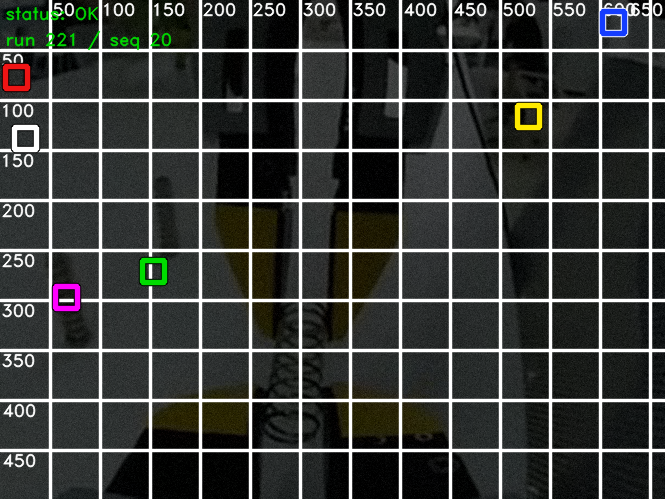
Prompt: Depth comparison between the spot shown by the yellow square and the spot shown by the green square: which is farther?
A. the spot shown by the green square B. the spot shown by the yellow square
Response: B.

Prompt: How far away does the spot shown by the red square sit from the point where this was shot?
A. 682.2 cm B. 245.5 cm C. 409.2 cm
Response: B.

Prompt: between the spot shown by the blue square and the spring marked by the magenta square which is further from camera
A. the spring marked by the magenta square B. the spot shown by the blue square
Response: B.

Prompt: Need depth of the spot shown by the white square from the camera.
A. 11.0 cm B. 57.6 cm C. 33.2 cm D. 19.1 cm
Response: B.

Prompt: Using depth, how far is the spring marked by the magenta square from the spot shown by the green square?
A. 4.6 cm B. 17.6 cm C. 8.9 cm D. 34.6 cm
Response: C.

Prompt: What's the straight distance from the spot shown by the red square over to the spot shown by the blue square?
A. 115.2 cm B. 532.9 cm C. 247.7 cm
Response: B.

